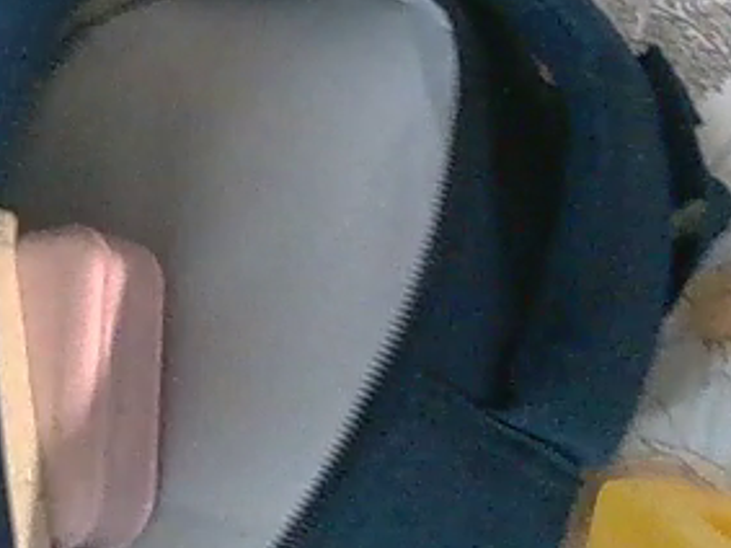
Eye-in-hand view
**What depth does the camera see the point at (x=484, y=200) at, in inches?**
Approximately 8.2in.

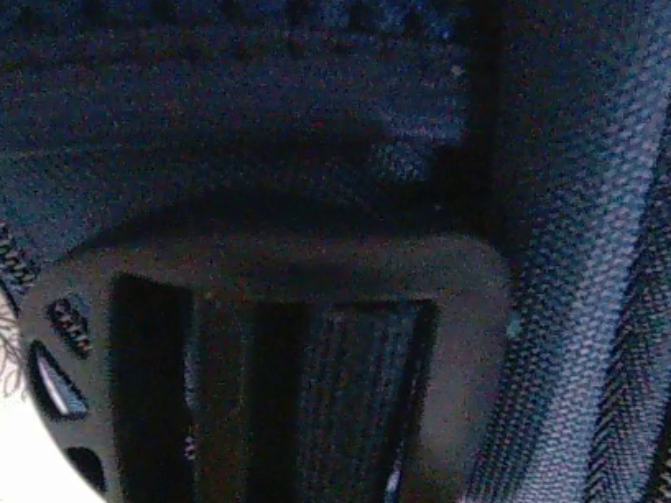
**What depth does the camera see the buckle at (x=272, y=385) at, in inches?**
Approximately 2.3in.

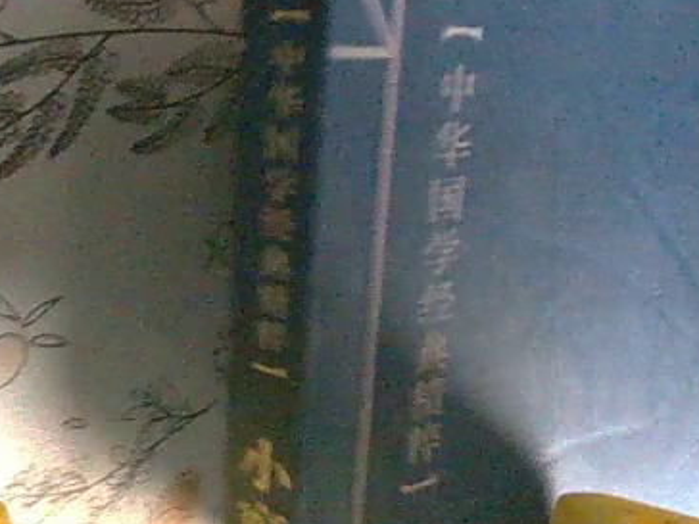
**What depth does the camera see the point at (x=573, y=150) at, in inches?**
Approximately 3.3in.

